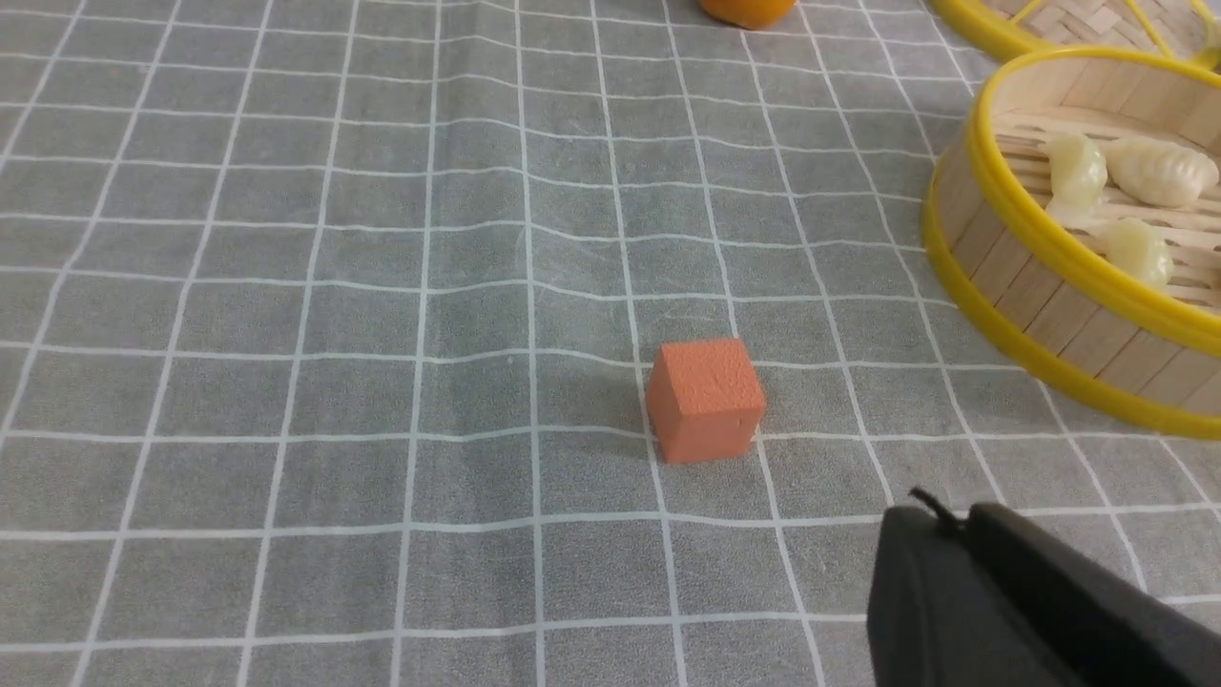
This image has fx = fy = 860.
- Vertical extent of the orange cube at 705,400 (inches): 1.3
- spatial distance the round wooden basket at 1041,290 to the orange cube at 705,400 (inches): 6.8
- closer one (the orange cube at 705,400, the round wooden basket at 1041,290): orange cube
